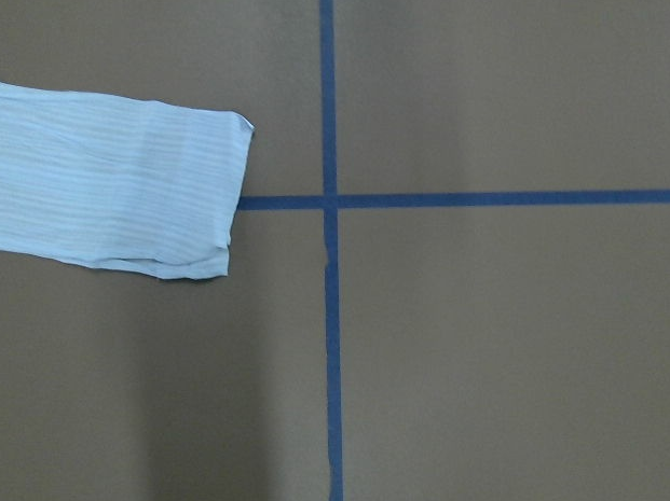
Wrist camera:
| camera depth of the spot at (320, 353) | 13.8in |
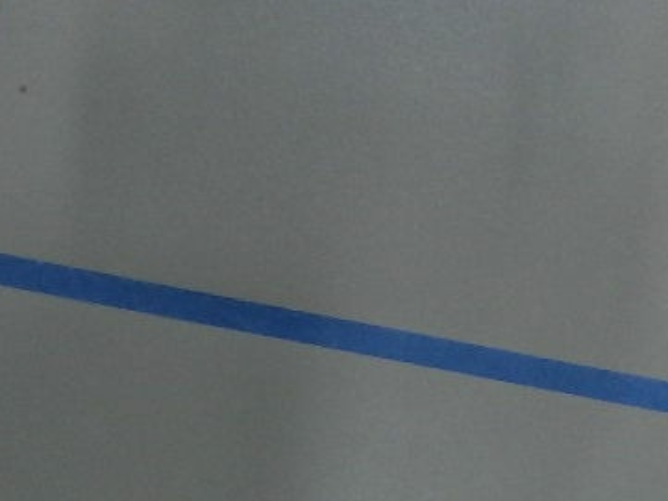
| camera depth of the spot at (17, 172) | 10.6in |
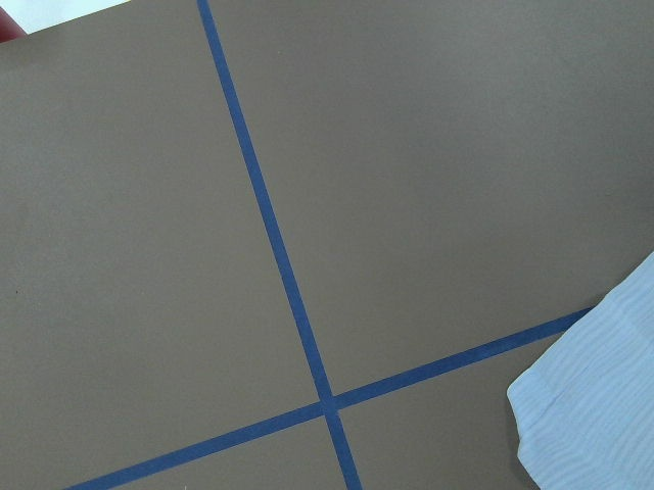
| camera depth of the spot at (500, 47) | 16.2in |
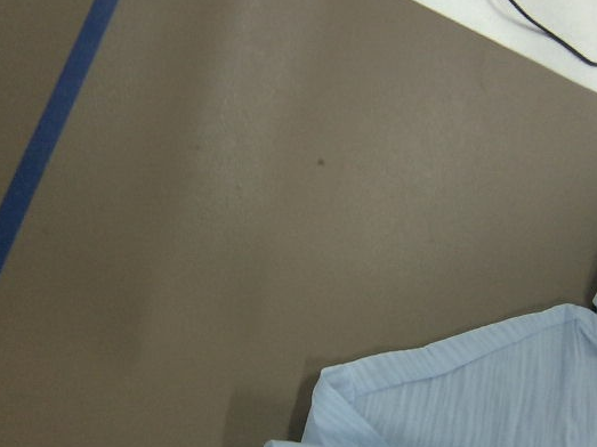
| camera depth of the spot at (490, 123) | 12.1in |
